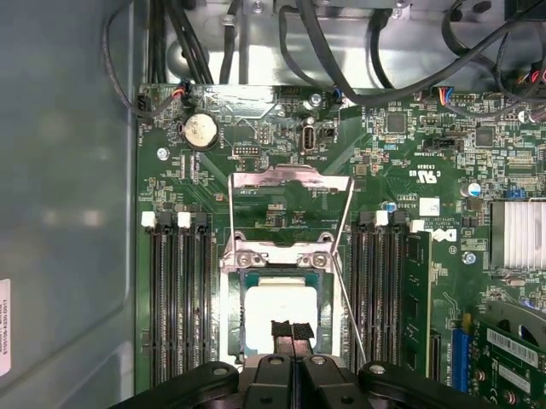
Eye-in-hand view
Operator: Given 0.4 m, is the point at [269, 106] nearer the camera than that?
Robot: yes
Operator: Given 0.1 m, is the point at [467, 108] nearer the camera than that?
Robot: no
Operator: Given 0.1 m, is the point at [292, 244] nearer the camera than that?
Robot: no
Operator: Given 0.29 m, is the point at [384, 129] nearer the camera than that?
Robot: yes
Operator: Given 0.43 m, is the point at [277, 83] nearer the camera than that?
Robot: yes
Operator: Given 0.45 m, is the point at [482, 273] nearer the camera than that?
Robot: yes
